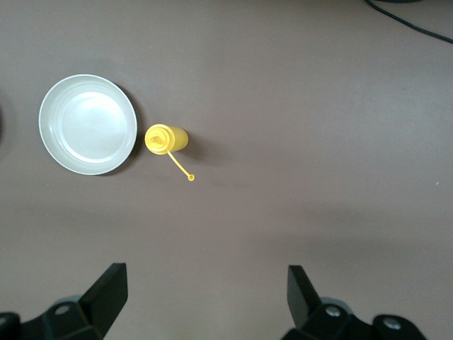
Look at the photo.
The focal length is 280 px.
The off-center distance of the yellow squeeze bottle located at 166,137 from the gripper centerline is 8.1 cm left.
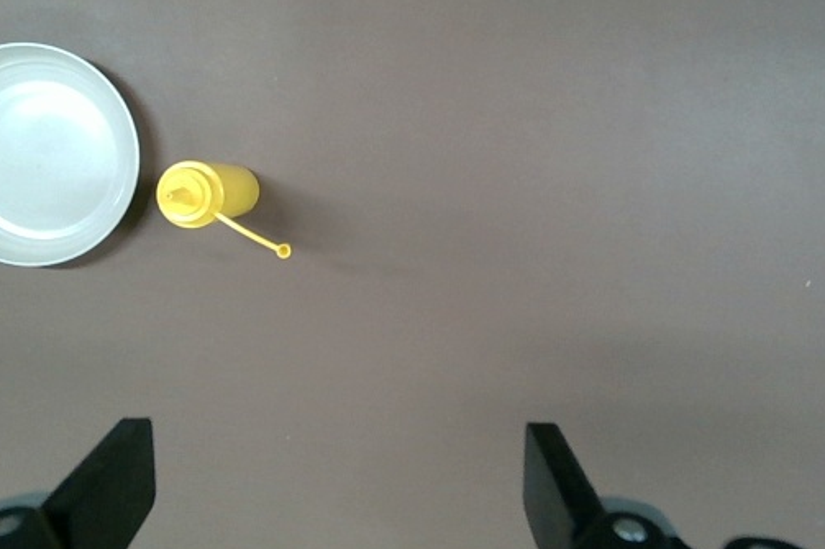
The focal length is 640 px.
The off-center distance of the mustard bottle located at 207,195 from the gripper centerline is 11.0 cm left.
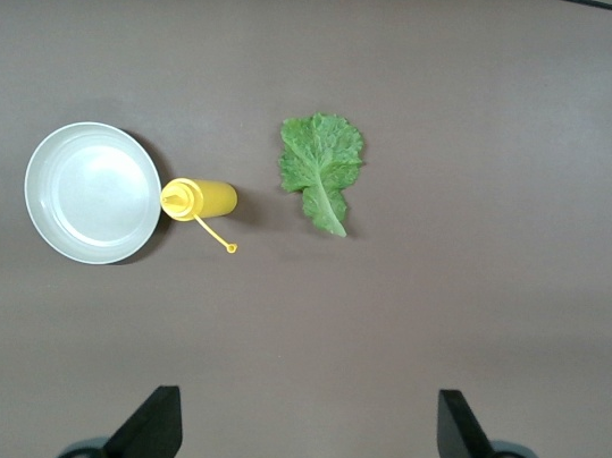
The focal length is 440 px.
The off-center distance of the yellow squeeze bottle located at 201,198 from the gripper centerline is 14.3 cm left.
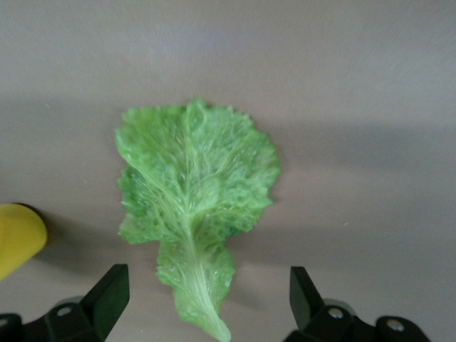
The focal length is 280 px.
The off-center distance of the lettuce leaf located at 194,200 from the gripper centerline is 1.4 cm left.
